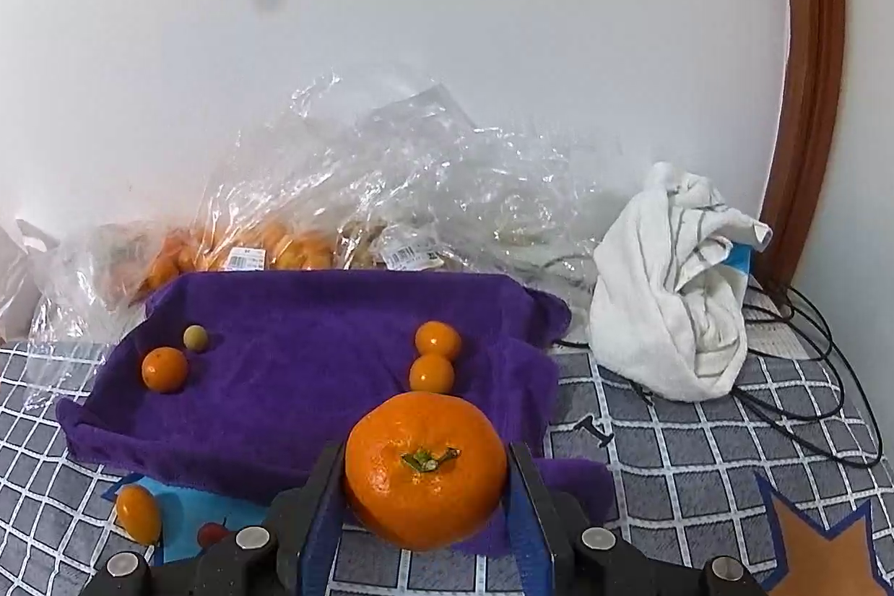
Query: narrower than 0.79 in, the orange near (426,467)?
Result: No.
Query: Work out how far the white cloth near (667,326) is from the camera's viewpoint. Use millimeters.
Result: Around 273 mm.
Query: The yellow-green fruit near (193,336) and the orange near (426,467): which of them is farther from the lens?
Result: The yellow-green fruit sits farther back.
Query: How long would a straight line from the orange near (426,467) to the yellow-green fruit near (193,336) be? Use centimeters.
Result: I get 33.4 cm.
